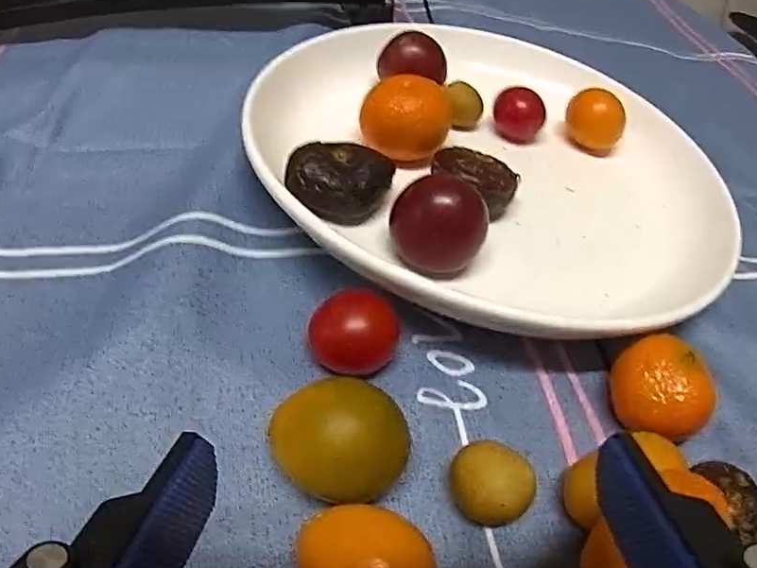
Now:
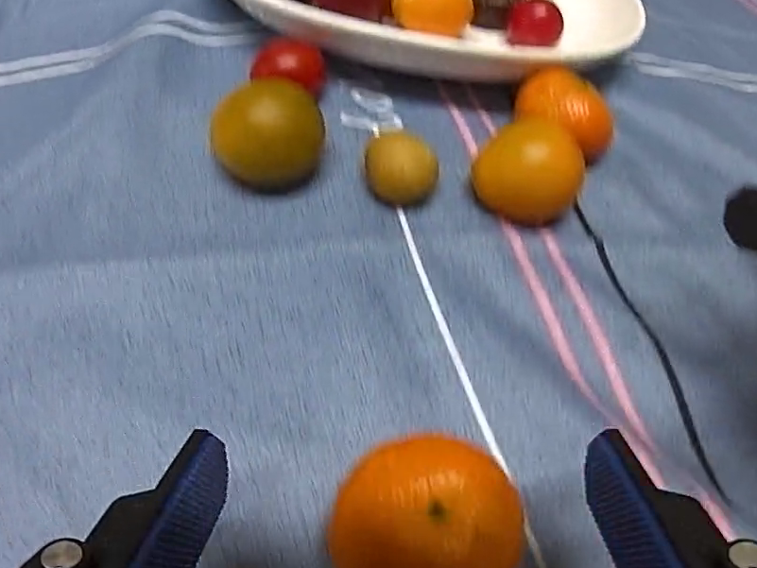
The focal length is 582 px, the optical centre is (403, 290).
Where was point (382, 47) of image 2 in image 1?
[466, 308]
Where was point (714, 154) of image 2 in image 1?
out of view
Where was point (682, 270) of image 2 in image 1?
out of view
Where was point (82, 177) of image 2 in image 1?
[111, 460]
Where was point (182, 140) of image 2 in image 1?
[228, 417]
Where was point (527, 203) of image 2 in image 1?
hidden
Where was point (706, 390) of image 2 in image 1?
out of view
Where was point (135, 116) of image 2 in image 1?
[168, 374]
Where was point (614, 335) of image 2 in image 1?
out of view
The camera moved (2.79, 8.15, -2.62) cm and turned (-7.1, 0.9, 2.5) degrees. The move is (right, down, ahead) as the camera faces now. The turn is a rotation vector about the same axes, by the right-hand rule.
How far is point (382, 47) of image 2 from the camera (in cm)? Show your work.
In image 1: (466, 308)
Lens distortion: too large to triangulate
Depth ≈ 22.4 cm
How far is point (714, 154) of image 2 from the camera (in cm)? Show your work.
In image 1: out of view, so can't triangulate
Depth ≈ 26.7 cm
